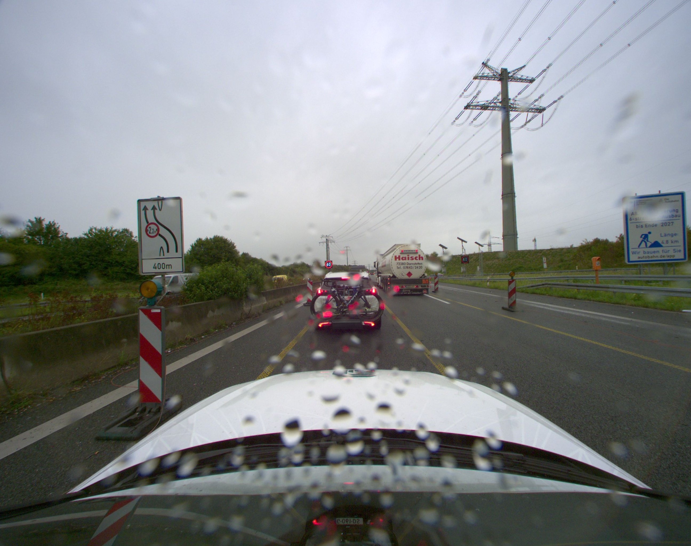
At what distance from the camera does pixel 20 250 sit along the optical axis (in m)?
39.0

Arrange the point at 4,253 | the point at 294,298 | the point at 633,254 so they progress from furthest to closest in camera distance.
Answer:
1. the point at 4,253
2. the point at 633,254
3. the point at 294,298

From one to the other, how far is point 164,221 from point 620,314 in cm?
1406

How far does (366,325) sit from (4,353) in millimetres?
5247

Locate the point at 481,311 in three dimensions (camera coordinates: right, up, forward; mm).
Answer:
(4885, -1481, 9654)

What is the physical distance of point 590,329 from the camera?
21.0 feet

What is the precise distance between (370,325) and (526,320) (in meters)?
5.27

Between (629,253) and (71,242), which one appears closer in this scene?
(629,253)

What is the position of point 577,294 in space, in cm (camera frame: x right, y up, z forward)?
(1184, -117, 1350)

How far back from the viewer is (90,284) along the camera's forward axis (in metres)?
43.6

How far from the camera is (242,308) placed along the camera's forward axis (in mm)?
8938

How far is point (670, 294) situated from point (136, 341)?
16.5m

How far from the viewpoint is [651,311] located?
8.93m

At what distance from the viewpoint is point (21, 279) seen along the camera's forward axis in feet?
127

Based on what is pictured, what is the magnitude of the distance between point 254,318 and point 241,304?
2.42ft

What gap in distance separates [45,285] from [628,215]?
69267 mm

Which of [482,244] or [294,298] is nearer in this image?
[294,298]

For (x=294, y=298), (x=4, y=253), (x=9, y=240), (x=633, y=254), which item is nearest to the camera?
(x=294, y=298)

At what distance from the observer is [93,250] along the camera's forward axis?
4586 cm

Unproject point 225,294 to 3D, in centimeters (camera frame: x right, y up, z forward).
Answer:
(-382, -71, 794)

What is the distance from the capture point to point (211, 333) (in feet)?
22.1

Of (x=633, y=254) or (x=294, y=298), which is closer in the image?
(x=294, y=298)

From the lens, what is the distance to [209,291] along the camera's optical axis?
25.9ft
